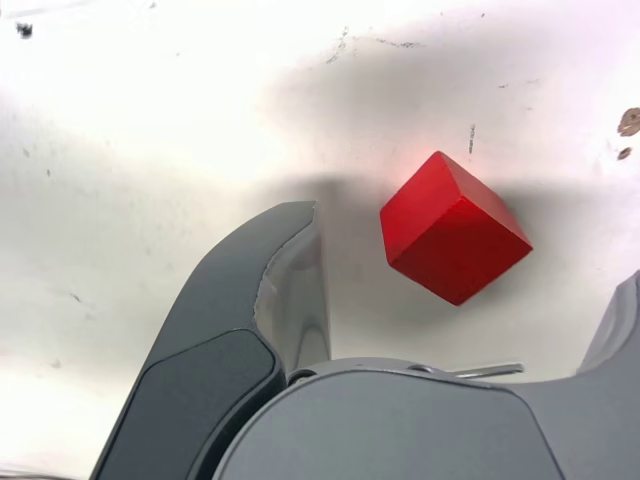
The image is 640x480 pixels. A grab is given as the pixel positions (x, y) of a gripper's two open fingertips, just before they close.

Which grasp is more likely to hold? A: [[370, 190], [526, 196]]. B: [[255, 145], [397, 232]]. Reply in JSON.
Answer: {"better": "A", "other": "finger_hits_object"}

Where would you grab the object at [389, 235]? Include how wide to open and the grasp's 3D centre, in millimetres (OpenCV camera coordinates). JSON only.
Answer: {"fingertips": [[357, 236], [530, 192]], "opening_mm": 71, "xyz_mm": [51, -11, 162]}

